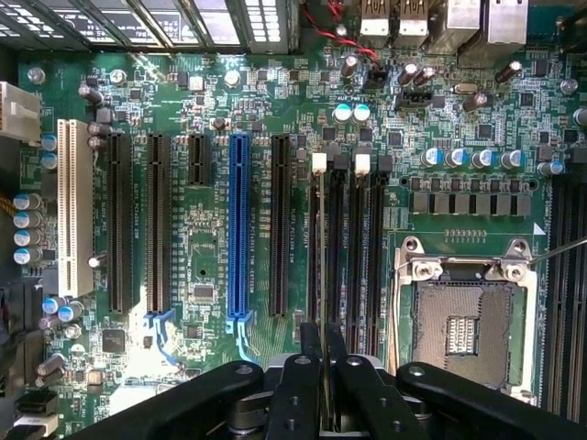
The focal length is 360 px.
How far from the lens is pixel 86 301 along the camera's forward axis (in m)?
0.189

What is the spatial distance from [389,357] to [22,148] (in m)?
0.219

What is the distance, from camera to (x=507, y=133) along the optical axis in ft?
0.599

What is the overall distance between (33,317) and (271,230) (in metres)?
0.128

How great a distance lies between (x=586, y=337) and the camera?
0.187 meters

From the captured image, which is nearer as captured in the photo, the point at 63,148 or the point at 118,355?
the point at 63,148

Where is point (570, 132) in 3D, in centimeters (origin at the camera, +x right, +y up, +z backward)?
(14.2, 4.7, -18.2)

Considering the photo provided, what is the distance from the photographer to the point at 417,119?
0.183 meters

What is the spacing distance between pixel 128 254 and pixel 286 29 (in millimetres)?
133

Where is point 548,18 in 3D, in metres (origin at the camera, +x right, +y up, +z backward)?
(0.123, 0.099, -0.172)

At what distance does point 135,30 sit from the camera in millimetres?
165

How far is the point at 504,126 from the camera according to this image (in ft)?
0.599

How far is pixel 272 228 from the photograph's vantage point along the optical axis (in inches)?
7.09

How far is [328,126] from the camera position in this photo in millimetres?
184

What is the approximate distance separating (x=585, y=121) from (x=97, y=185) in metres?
0.251

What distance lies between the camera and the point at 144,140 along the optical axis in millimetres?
185

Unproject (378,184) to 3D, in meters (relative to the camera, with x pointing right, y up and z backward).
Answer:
(0.041, 0.019, -0.173)

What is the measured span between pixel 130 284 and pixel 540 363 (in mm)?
219

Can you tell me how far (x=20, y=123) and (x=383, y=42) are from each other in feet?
0.586
